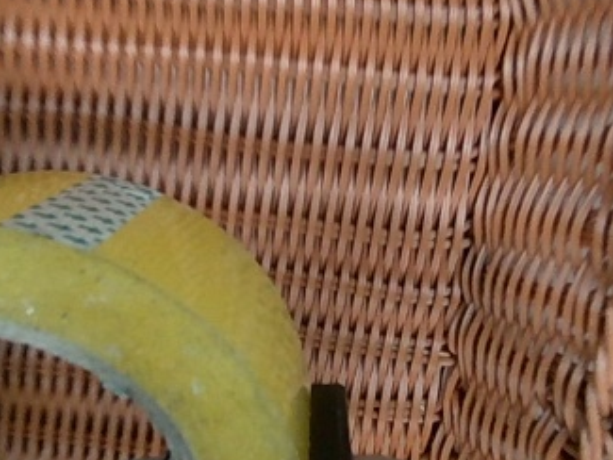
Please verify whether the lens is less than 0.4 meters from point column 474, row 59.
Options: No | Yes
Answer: Yes
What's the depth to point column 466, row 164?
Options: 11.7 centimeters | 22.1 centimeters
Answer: 22.1 centimeters
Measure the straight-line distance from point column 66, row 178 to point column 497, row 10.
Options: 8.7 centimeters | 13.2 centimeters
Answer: 13.2 centimeters
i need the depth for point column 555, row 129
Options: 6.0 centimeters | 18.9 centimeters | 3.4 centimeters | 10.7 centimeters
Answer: 18.9 centimeters
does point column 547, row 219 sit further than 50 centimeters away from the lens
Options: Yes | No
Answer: No
